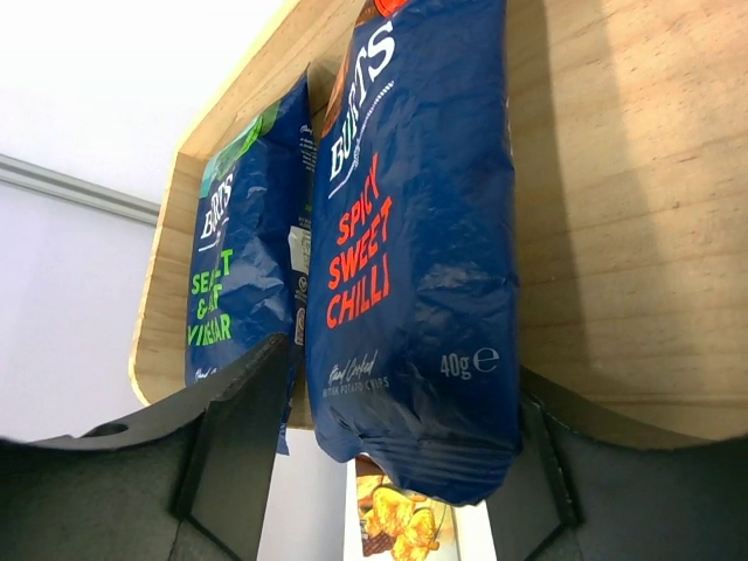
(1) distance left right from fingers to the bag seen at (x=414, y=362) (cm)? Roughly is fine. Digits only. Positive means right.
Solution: +1
